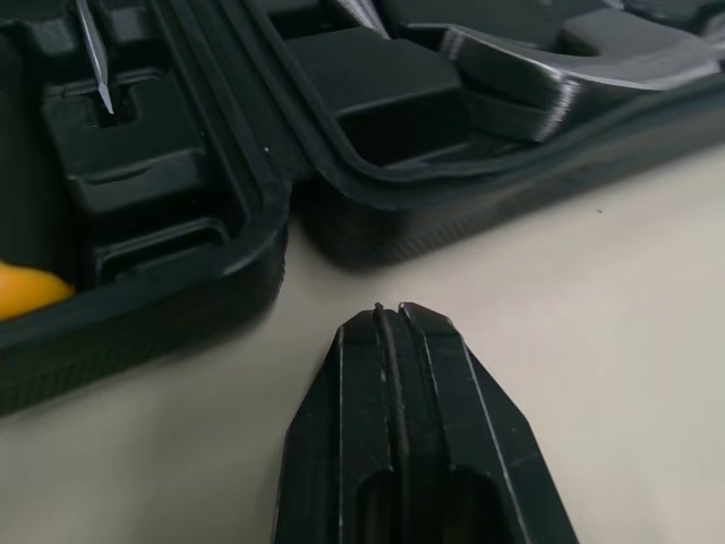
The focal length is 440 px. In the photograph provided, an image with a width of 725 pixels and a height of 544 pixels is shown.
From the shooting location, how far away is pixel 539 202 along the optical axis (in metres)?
0.11

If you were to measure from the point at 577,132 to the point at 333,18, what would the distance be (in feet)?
0.26

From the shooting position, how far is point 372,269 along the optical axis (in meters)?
0.11

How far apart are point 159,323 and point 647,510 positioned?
10.2 cm

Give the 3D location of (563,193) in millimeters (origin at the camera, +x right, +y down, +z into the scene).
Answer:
(52, -21, 115)

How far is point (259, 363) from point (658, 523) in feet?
0.29

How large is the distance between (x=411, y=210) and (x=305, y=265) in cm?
3.7

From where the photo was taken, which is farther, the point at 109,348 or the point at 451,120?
the point at 451,120

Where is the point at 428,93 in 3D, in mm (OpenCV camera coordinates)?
(15, -44, 106)

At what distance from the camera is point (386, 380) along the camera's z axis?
66 millimetres

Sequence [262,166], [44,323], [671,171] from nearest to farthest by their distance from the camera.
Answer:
[44,323] < [262,166] < [671,171]

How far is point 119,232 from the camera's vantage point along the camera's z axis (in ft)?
0.32

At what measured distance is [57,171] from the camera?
9.2cm

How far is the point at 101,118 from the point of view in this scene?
100 mm

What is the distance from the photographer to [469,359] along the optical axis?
0.07 metres

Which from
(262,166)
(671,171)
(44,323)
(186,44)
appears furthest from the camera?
(671,171)

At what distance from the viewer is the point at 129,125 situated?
9.8 centimetres

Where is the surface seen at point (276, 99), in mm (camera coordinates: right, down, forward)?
(-19, -39, 97)

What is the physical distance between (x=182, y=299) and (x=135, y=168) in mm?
39

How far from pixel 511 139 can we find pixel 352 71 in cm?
4.5

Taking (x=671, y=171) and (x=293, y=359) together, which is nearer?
(x=293, y=359)

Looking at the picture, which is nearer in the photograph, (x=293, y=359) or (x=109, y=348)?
(x=109, y=348)

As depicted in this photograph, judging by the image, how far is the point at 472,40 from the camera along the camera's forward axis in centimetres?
11.2
